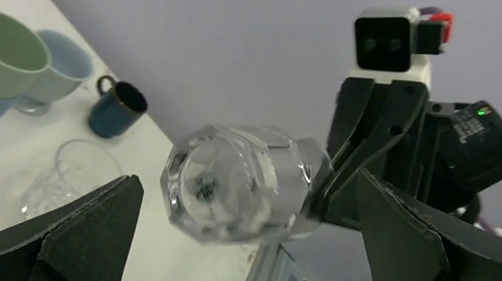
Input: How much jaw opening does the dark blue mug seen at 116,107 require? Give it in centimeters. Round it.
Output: Approx. 7 centimeters
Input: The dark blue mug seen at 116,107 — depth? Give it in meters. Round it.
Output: Approx. 0.56 meters
